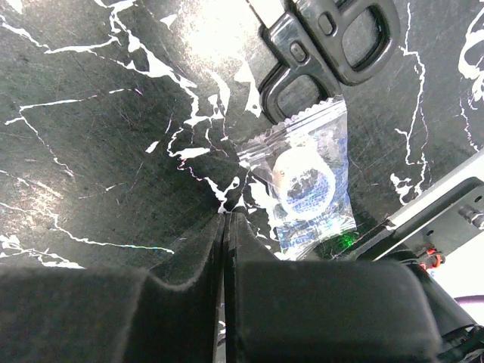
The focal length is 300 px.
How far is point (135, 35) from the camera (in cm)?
9.4
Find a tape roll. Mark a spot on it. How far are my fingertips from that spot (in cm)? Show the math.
Where the fingertips would meet: pixel (226, 217), depth ≈ 14.9 cm
Tape roll: pixel (305, 181), depth ≈ 14.1 cm
Ahead = object depth − fingertip depth = 14.1 − 14.9 = -0.8 cm
Right of the fingertips ≈ 3.8 cm
Down from the fingertips ≈ -1.8 cm
Total distance = √(ahead² + right² + down²) = √((-0.8)² + 3.8² + (-1.8)²) = 4.3 cm
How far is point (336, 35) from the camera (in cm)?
11.1
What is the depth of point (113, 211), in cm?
12.9
